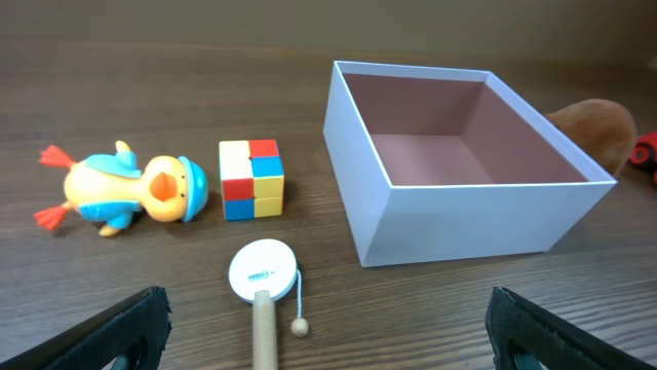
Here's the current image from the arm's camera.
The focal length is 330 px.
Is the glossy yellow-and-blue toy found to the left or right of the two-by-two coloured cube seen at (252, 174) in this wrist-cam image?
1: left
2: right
1
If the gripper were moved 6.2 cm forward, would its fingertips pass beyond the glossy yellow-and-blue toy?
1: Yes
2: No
2
